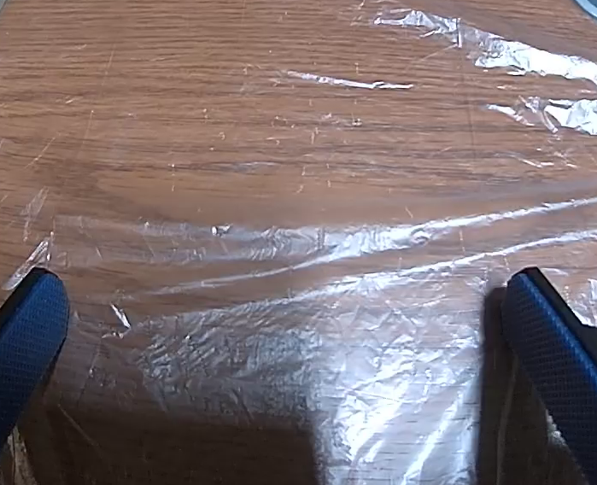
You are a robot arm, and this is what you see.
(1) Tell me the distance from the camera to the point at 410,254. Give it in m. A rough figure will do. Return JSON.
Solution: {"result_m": 0.12}
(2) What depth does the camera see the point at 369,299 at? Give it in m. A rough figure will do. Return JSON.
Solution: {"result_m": 0.11}
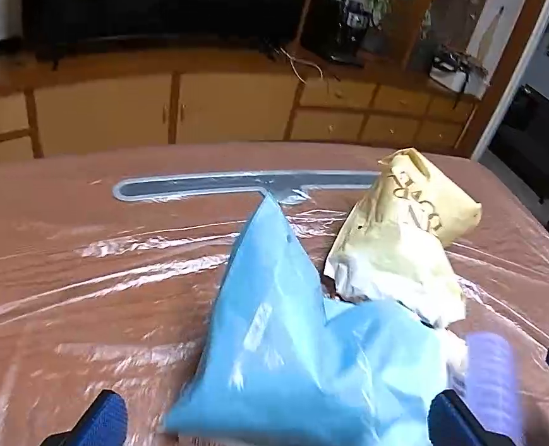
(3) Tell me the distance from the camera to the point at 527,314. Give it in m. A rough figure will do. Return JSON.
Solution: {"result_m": 0.28}
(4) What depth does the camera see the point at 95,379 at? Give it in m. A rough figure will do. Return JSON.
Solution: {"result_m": 0.16}
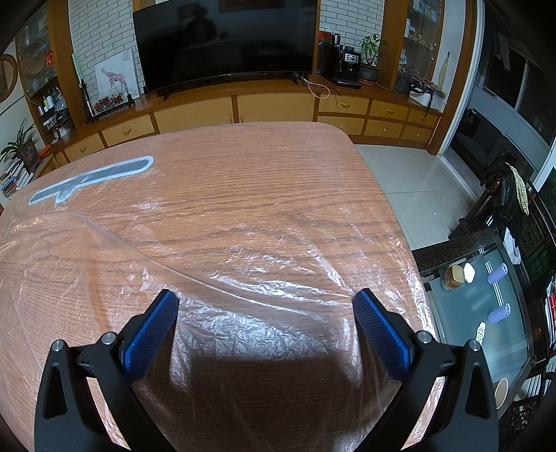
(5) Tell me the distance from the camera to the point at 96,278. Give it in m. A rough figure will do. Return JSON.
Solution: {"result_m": 0.11}
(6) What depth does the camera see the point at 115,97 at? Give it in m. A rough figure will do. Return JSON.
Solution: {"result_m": 1.08}
